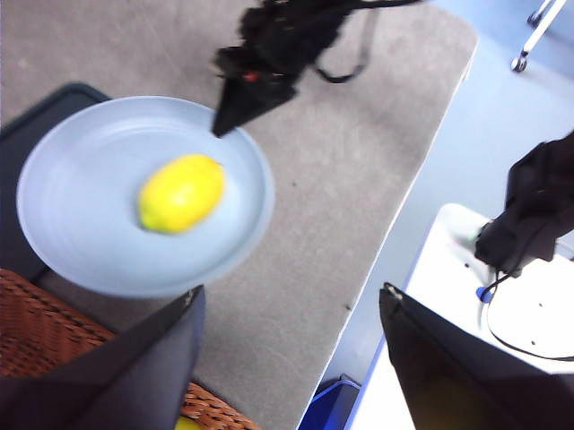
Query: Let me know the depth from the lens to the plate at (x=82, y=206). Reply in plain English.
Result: It's 374 mm away.
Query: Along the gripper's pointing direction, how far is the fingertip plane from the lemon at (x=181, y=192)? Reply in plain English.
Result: 236 mm in the pointing direction.
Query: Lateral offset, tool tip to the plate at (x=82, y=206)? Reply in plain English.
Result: From here, 193 mm left.
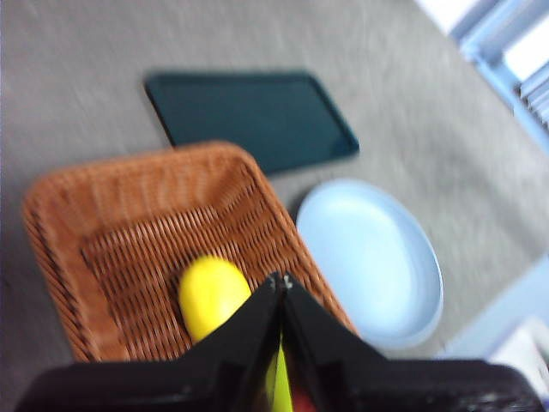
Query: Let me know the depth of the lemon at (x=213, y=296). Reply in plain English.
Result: It's 294 mm away.
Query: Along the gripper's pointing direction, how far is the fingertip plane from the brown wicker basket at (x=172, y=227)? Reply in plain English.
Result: 220 mm in the pointing direction.
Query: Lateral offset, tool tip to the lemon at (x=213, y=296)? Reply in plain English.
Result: From here, 51 mm left.
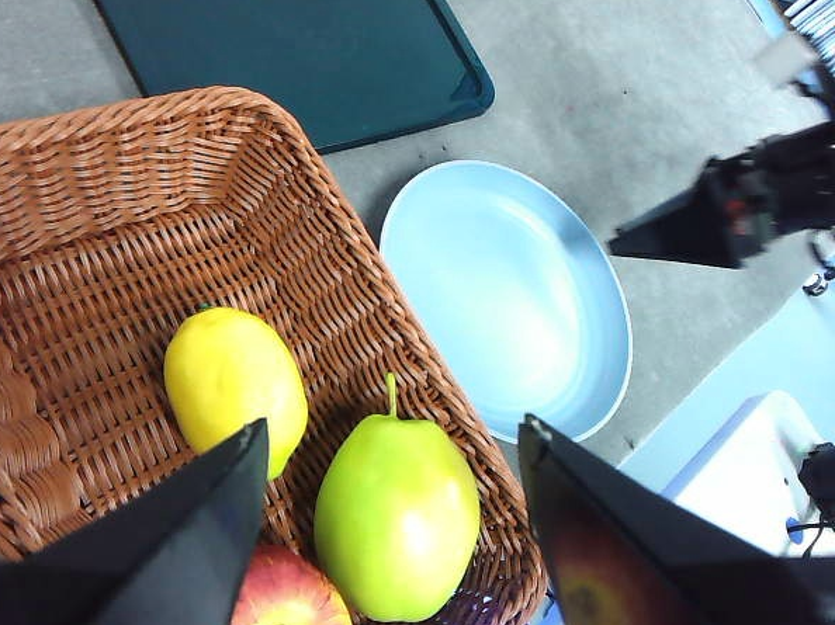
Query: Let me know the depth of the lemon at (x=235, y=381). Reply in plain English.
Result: It's 265 mm away.
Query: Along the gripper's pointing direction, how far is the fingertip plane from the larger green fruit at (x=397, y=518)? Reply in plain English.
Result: 100 mm in the pointing direction.
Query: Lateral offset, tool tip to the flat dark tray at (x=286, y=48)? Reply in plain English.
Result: From here, 73 mm left.
